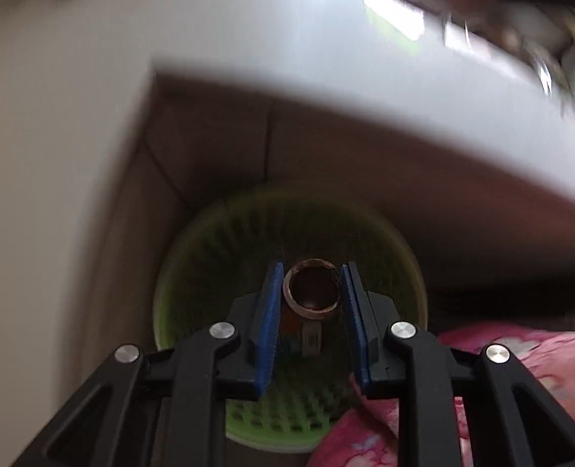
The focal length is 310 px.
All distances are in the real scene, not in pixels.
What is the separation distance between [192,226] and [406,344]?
0.812ft

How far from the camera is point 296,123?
7.57 inches

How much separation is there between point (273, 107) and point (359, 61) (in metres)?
0.058

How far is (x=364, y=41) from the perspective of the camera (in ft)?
0.523

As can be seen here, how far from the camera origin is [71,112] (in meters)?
0.133

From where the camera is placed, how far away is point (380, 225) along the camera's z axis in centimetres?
29.8

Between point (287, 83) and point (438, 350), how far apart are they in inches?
5.50

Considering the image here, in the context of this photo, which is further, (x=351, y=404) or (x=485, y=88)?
(x=351, y=404)

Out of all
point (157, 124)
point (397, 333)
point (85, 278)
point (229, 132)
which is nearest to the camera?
point (397, 333)

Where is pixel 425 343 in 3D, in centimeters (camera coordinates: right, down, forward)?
(3.5, 3.0, 7.2)

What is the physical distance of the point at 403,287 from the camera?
31.1 centimetres

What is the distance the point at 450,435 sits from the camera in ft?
0.148

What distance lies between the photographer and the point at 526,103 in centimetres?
17.0

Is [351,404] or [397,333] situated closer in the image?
[397,333]

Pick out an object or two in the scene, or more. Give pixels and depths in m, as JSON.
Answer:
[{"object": "green slotted waste basket", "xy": [194, 255], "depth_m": 0.312}, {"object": "small brown shell", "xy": [311, 289], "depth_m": 0.124}]

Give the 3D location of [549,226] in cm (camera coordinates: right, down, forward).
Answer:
(25.6, 0.1, 22.6)

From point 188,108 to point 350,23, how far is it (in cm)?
12.1

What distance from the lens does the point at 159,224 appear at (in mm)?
261
